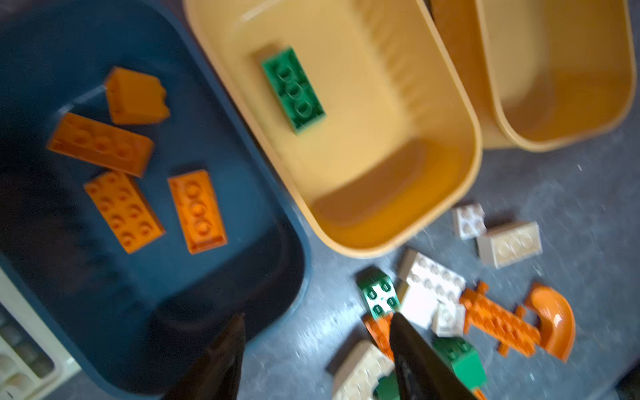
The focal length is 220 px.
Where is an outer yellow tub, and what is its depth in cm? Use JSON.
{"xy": [383, 165], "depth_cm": 24.1}
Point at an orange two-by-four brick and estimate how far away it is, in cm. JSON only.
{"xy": [114, 192], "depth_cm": 19.0}
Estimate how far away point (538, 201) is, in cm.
28.2
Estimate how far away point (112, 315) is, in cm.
17.2
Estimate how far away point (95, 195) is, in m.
0.187
